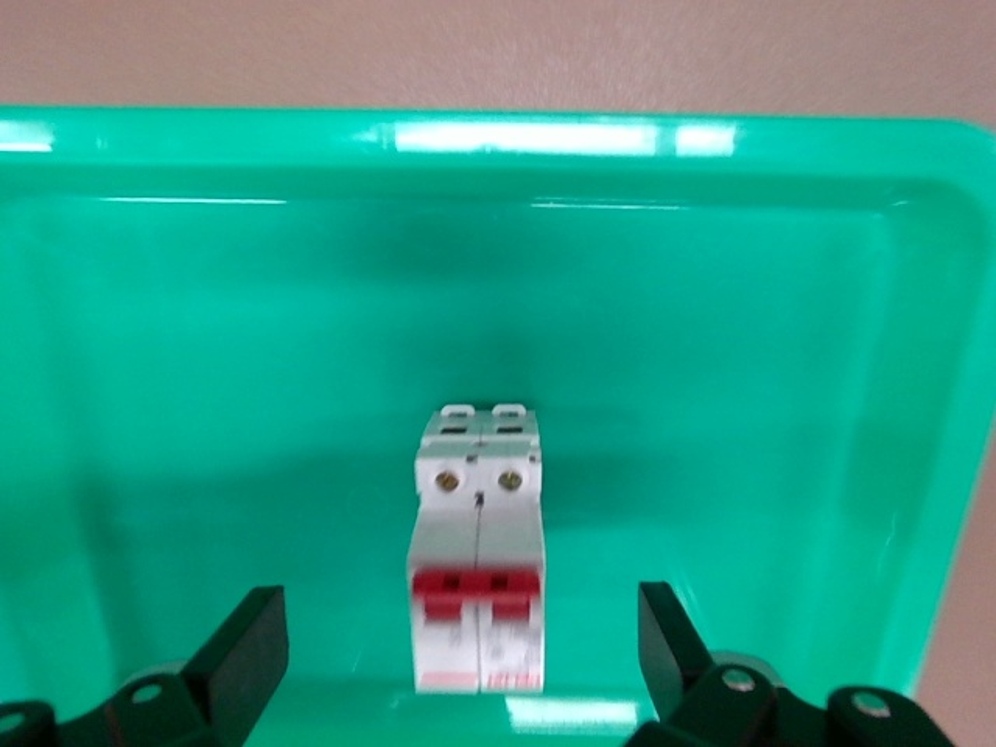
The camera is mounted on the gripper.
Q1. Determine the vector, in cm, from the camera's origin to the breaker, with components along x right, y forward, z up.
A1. -0.6, 15.6, -4.6

